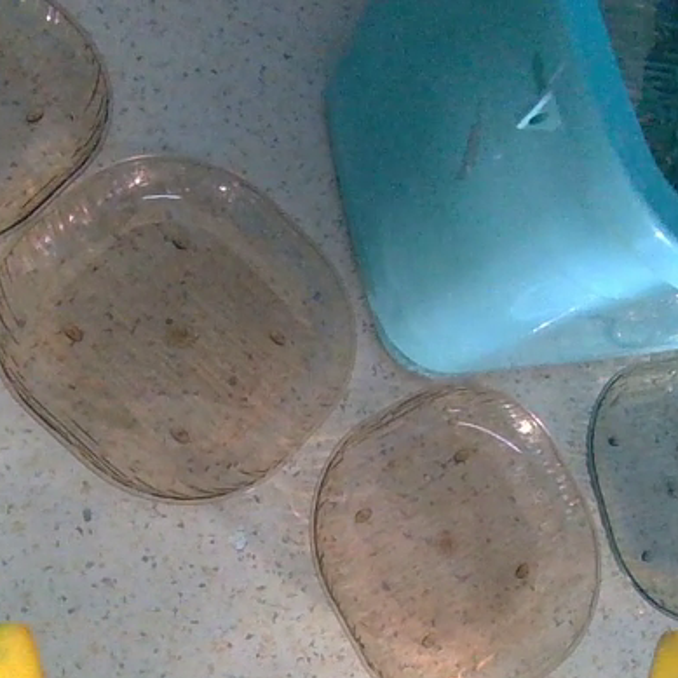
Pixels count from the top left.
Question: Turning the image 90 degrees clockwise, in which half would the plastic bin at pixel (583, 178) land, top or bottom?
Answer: Bottom

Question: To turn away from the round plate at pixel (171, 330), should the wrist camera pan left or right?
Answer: Right

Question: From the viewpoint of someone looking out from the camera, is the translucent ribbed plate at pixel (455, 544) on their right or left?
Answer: Right

